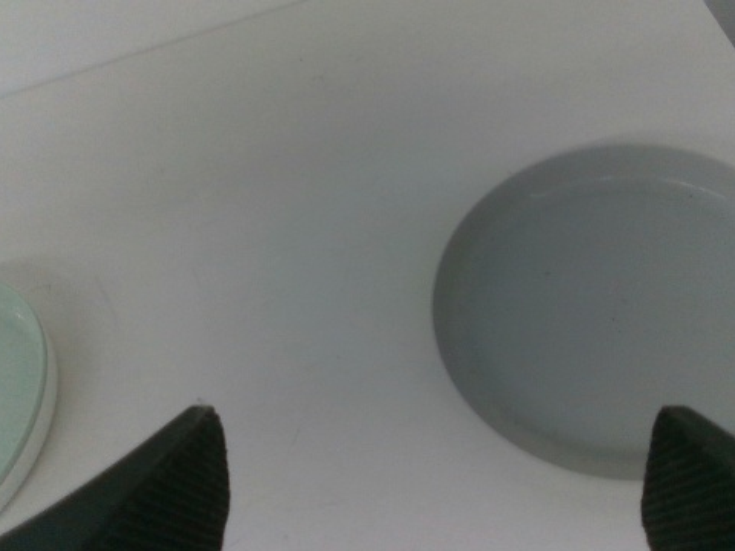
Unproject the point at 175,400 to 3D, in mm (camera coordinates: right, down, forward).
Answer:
(-107, 70, 390)

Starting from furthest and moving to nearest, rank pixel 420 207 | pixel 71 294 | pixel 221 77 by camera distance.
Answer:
pixel 221 77 → pixel 71 294 → pixel 420 207

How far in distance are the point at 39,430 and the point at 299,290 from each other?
0.162 m

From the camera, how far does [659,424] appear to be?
4.36 inches

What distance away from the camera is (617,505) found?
30.3cm

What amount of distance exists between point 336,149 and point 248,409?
0.186 meters

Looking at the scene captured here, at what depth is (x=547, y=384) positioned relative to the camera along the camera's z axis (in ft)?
1.114

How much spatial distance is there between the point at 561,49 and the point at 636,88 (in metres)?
0.062

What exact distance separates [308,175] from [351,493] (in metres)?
0.213

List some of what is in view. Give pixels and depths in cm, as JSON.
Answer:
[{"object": "grey bowl", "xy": [636, 299], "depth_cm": 35.1}]

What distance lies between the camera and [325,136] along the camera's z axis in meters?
0.473

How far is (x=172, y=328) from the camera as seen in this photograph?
0.418 metres

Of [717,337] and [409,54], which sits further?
[409,54]

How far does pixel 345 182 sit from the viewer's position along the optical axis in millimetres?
446

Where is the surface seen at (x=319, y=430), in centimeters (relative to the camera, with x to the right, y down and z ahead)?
(-2.5, 8.0, 35.8)

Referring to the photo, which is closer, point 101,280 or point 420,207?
point 420,207

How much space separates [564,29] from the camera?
0.471 metres

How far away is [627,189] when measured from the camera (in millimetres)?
387
